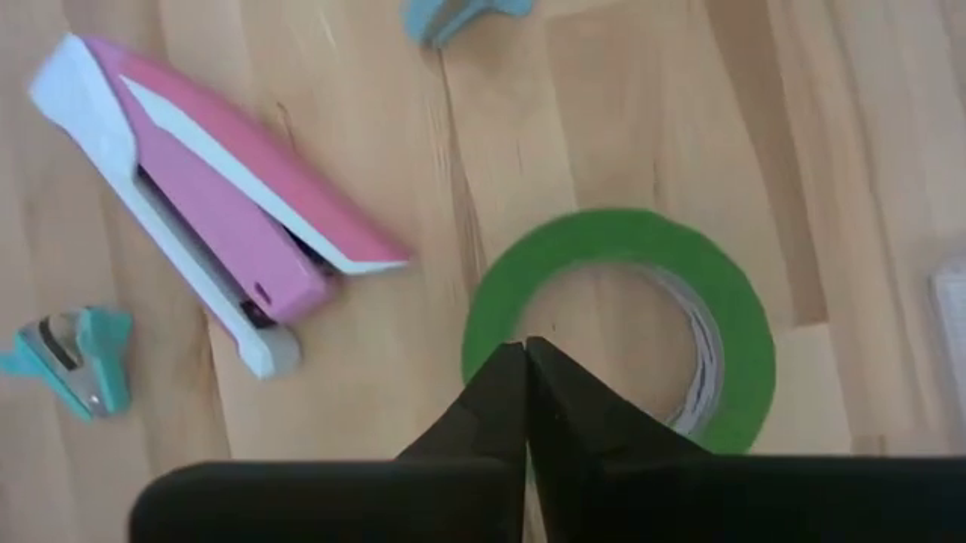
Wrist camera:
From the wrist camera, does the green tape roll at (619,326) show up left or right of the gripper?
right
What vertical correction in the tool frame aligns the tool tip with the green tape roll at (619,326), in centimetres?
down by 4.1
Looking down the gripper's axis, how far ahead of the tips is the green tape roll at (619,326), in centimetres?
9.7
